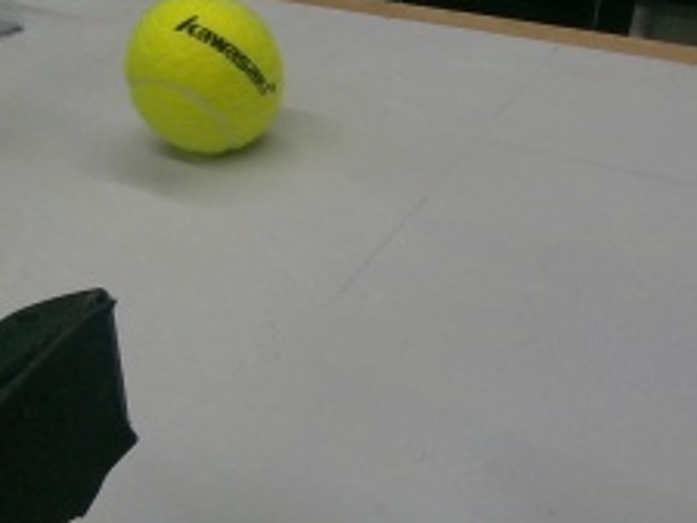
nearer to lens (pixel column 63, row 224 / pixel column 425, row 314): pixel column 425, row 314
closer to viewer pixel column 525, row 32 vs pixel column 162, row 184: pixel column 162, row 184
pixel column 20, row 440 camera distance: 6.9 cm
